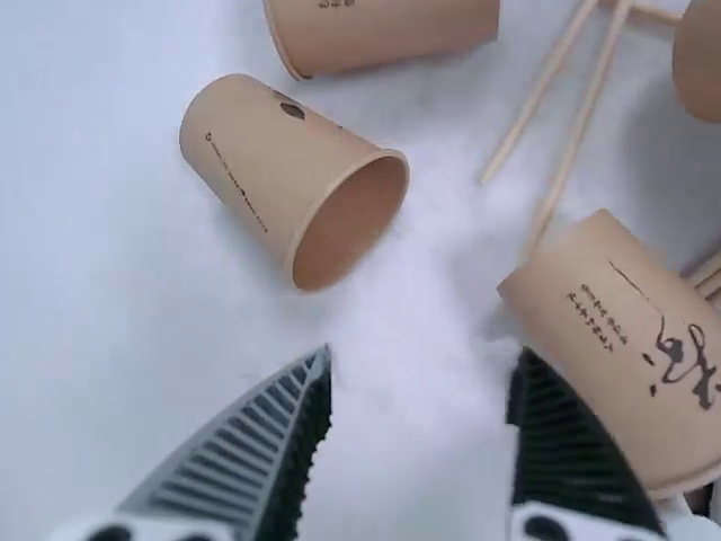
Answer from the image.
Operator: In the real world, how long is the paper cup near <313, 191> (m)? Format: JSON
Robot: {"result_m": 0.103}
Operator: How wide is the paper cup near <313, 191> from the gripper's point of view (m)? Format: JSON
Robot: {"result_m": 0.057}
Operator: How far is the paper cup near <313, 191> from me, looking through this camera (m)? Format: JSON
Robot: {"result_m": 0.182}
